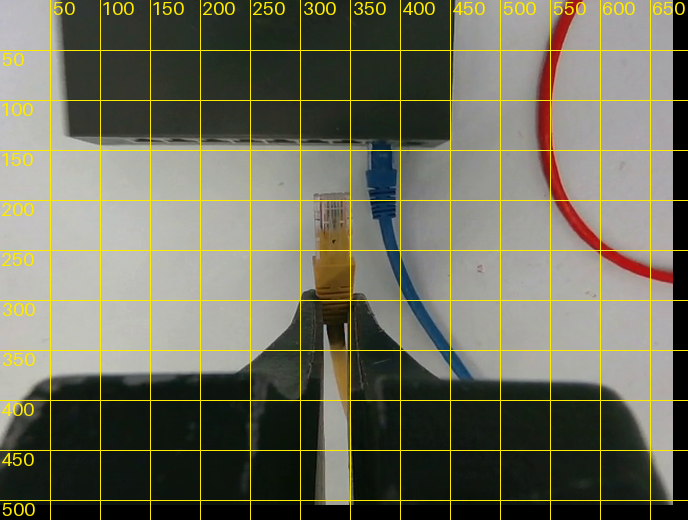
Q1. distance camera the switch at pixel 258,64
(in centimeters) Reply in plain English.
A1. The switch at pixel 258,64 appears at a camera distance of 16.5 centimeters.

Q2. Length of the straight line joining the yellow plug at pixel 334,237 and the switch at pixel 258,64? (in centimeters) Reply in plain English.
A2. As the crow flies, the yellow plug at pixel 334,237 to the switch at pixel 258,64 is 8.7 centimeters.

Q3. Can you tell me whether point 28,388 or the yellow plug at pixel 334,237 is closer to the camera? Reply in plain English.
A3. Looking at point 28,388 and the yellow plug at pixel 334,237, the camera sits closer to the yellow plug at pixel 334,237.

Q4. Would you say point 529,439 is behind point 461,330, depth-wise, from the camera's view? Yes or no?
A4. No

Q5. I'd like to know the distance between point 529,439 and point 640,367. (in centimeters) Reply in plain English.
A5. The real-world distance between point 529,439 and point 640,367 is approximately 23.6 centimeters.

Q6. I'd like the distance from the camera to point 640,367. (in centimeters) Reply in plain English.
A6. From the viewpoint of this photo, point 640,367 is 21.4 centimeters away.

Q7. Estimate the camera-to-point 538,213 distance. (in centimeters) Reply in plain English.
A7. The distance between the lens and point 538,213 is 20.2 centimeters.

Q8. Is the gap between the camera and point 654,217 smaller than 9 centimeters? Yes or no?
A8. No

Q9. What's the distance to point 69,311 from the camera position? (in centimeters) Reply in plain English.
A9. Point 69,311 is at a depth of 19.8 centimeters.

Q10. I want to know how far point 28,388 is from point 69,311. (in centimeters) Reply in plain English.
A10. Taking depth into account, point 28,388 and point 69,311 are 4.5 centimeters apart.

